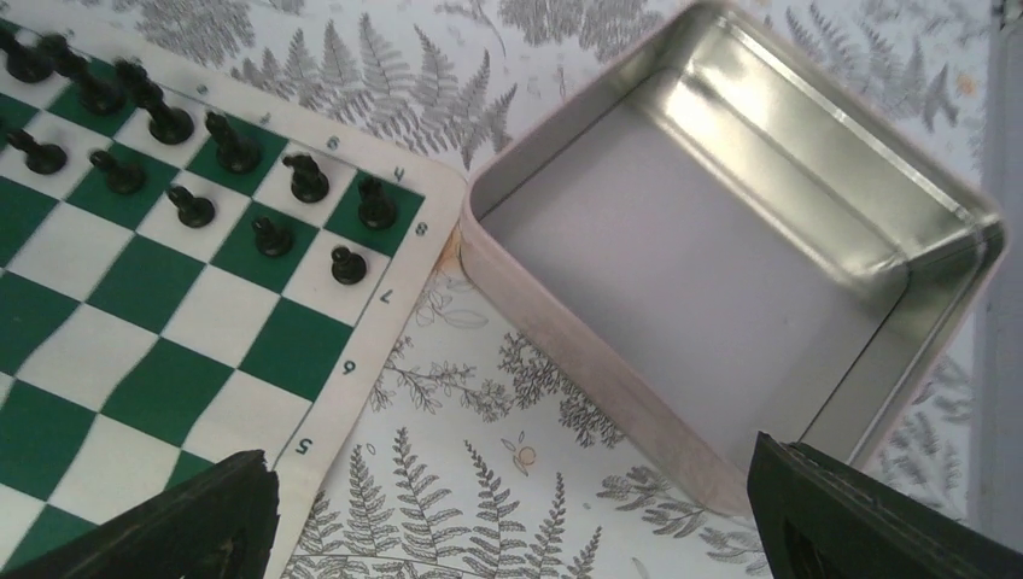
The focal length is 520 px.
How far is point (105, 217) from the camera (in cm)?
23.6
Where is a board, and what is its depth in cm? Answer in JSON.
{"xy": [193, 349], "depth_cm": 22.3}
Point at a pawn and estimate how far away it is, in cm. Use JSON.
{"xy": [126, 175], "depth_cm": 23.6}
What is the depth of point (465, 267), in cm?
24.6
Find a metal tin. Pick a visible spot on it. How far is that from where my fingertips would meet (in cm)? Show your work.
Where the fingertips would meet: pixel (524, 478), depth: about 9.5 cm
Metal tin: pixel (726, 246), depth: about 27.2 cm
Forward = object depth - fingertip depth = 27.2 - 9.5 = 17.7 cm
Right of the fingertips: about 11.0 cm
Down from the fingertips: about -5.9 cm
Distance = sqrt(forward^2 + right^2 + down^2) = sqrt(17.7^2 + 11.0^2 + (-5.9)^2) = 21.7 cm
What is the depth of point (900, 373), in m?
0.21
